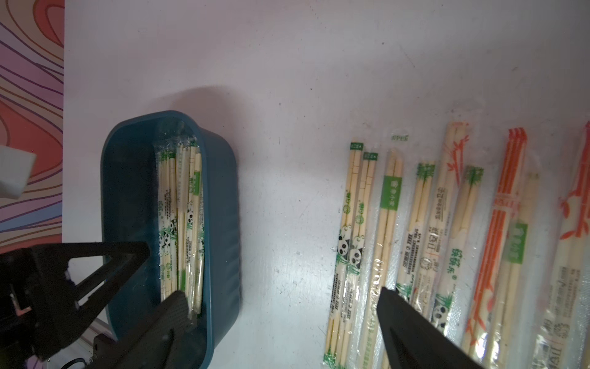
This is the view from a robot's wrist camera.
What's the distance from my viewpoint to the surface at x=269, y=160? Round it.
23 centimetres
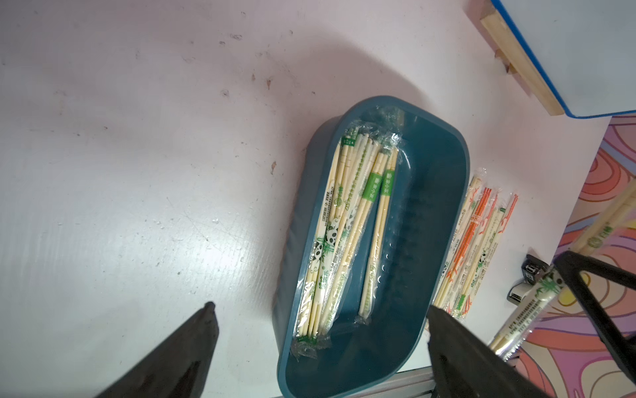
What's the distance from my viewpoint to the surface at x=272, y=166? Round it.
19 centimetres
